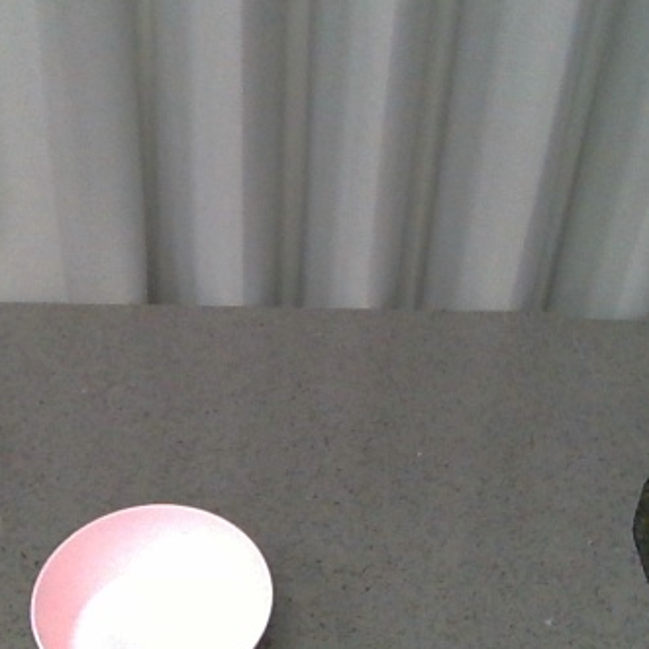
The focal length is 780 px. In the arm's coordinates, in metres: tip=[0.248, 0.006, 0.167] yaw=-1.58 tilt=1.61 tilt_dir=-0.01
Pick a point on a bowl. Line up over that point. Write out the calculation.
Bowl: pixel (151, 610)
Going straight down, the gripper lands: below the image
Gap right in the image ≈ -0.061 m
Gap up in the image ≈ 0.233 m
Image right, in the arm's axes = (cos(yaw), sin(yaw)) = (cos(-1.58), sin(-1.58)) = (-0.009, -1.000)
Image up, in the arm's axes = (-sin(yaw), cos(yaw)) = (1.000, -0.009)
Move = gap right × image right + gap up × image up = -0.061 × (-0.009, -1.000) + 0.233 × (1.000, -0.009) = (0.234, 0.059) m
Goal = tip + move = (0.248, 0.006) + (0.234, 0.059) = (0.482, 0.065) m
Length of the move = √(0.234² + 0.059²) = 0.241 m
Already lined up (within 0.02 m)? 0.241 ≥ 0.02, so no
